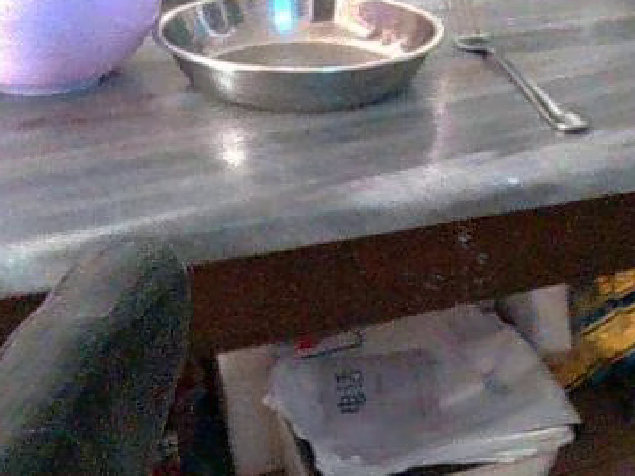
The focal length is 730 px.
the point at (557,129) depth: 362 mm
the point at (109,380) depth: 75 mm
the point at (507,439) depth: 799 mm
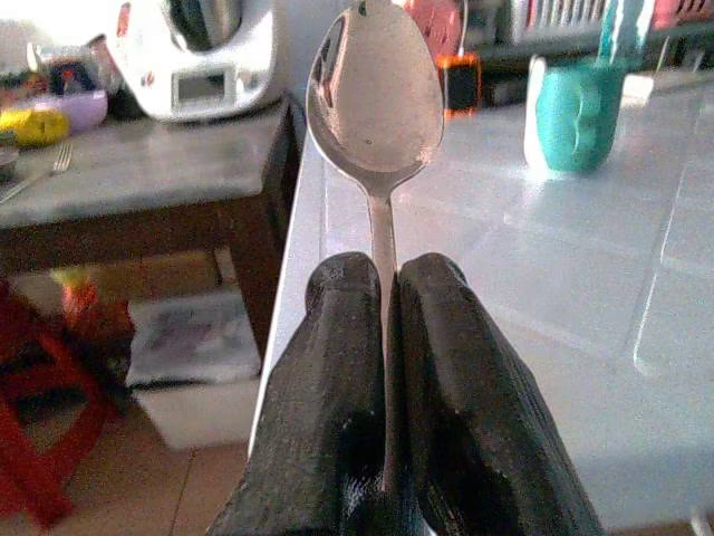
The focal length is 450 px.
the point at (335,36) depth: 131 mm
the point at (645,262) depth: 271 mm
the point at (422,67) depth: 132 mm
